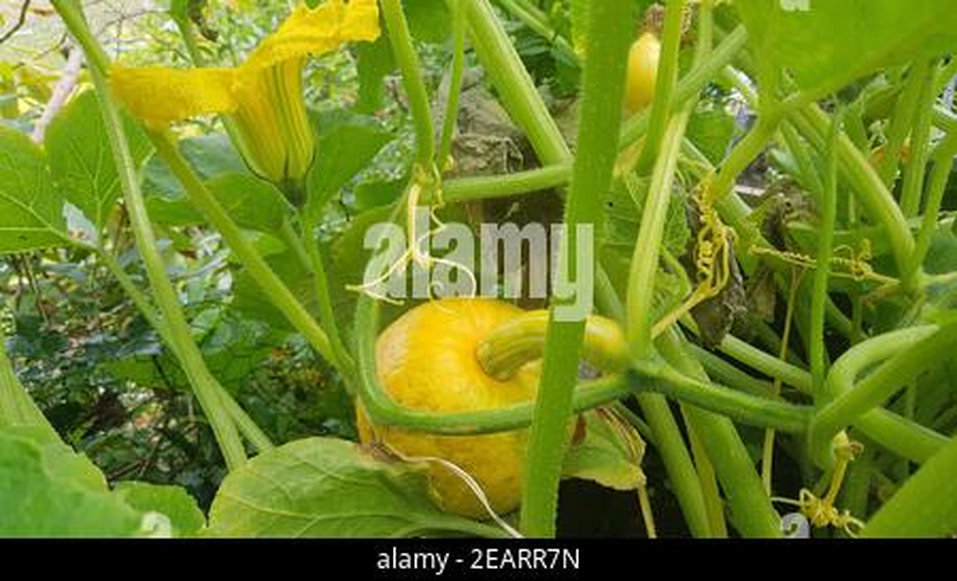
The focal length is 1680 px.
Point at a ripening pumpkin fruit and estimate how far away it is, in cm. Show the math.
Pixel: (451, 388)
Endpoints: (428, 303), (485, 516)
Apparent size = √((485 - 428)² + (516 - 303)²) = 220 px
Physical size ≈ 15.6 cm
Distance = focal length · physical size / apparent size = 1680 · 15.6 / 220 = 119.1 cm
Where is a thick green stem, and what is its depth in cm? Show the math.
Pixel: (164, 288)
Endpoints: (92, 71), (232, 467)
Apparent size = √((232 - 92)² + (467 - 71)²) = 420 px
Physical size ≈ 30.8 cm
Distance = focal length · physical size / apparent size = 1680 · 30.8 / 420 = 123.2 cm
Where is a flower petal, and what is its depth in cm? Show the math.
Pixel: (175, 92)
Endpoints: (113, 92), (234, 92)
Apparent size = 234 - 113 = 121 px
Physical size ≈ 7.5 cm
Distance = focal length · physical size / apparent size = 1680 · 7.5 / 121 = 104.1 cm
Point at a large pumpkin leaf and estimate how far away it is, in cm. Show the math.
Pixel: (326, 494)
Endpoints: (217, 492), (473, 524)
Apparent size = √((473 - 217)² + (524 - 492)²) = 258 px
Physical size ≈ 17.1 cm
Distance = focal length · physical size / apparent size = 1680 · 17.1 / 258 = 111.3 cm
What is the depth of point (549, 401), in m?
0.966
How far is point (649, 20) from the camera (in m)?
1.526
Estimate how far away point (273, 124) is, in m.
1.122
